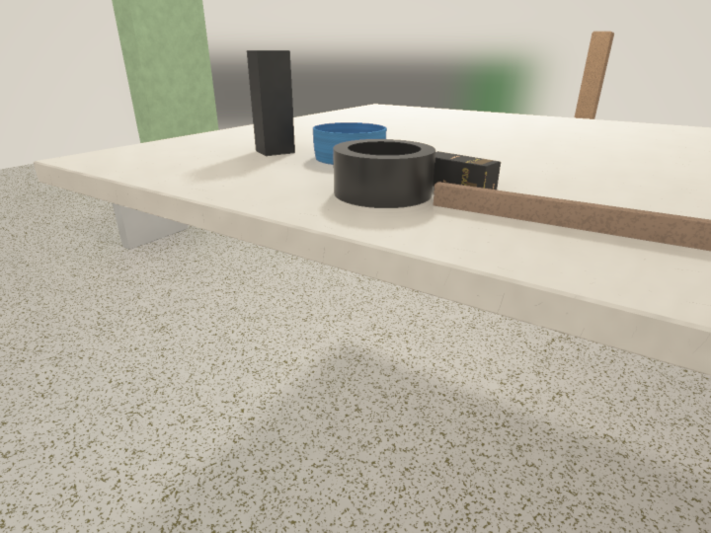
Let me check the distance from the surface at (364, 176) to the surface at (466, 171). 5 inches.
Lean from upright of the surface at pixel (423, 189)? 0°.
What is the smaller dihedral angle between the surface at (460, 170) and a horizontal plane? 90°.
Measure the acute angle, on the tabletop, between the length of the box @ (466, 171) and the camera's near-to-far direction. 48°.
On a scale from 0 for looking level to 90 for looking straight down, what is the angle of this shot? 26°.
